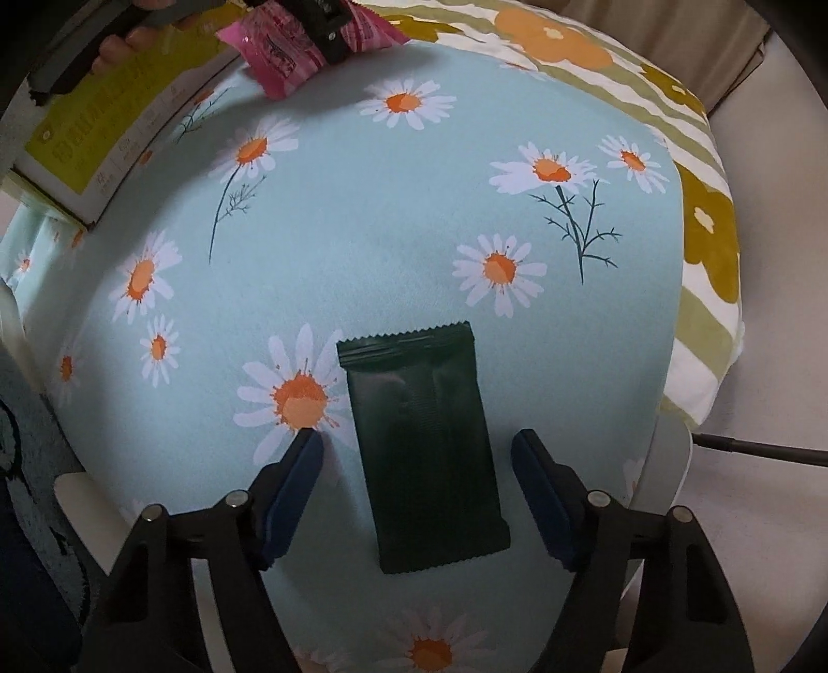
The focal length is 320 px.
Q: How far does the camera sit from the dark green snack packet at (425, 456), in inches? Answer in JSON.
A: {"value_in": 4.3}
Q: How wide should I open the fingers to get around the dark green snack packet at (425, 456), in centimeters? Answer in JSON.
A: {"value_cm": 4.7}
